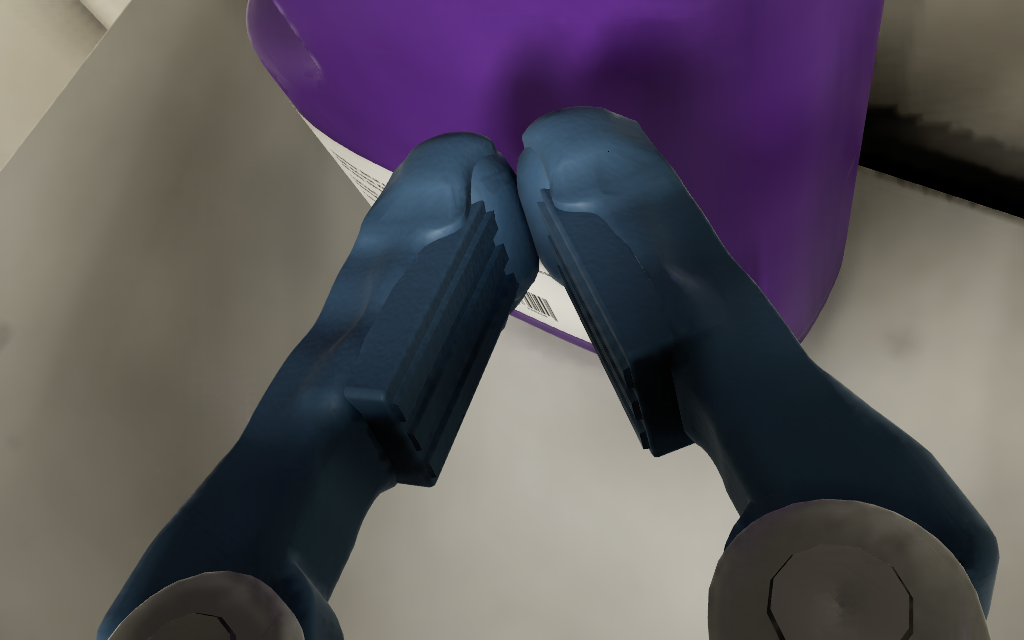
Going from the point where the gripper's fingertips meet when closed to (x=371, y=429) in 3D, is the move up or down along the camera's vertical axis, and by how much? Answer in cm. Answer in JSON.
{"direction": "down", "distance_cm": 2.9}

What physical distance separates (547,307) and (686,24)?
14.8cm

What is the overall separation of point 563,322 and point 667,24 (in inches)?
6.09

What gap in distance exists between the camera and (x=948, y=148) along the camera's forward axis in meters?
0.34

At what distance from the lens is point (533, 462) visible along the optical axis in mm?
303

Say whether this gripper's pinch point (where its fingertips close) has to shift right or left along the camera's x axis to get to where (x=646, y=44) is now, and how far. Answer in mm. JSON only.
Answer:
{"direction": "right", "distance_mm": 19}

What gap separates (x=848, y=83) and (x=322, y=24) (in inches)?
4.13

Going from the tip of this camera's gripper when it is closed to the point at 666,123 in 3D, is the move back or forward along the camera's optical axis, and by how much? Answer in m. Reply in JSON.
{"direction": "forward", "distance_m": 0.042}

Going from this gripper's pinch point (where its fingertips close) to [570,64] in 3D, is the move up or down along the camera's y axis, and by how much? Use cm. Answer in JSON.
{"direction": "up", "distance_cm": 2.5}

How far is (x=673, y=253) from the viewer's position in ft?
0.31

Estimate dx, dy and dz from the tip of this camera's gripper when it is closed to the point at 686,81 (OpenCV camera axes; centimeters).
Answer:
(2.6, -2.2, 3.1)

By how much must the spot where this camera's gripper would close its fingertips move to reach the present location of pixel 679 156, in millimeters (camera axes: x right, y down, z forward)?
(29, -13, 52)

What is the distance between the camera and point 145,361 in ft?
1.17

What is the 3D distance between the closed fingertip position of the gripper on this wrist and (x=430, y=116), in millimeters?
82

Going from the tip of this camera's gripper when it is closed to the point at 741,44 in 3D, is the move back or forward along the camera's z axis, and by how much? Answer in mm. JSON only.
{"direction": "forward", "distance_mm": 24}

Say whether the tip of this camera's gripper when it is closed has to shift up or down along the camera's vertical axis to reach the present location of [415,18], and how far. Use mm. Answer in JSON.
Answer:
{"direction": "up", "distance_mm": 35}

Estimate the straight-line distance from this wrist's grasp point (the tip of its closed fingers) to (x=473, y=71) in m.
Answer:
0.06

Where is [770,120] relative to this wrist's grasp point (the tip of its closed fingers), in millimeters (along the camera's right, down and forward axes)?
(44, -18, 46)

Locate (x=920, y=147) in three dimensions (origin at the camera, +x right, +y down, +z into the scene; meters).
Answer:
(0.151, -0.064, 0.344)

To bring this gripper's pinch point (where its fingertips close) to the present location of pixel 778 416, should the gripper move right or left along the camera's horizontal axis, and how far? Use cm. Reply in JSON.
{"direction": "right", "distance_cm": 2.0}
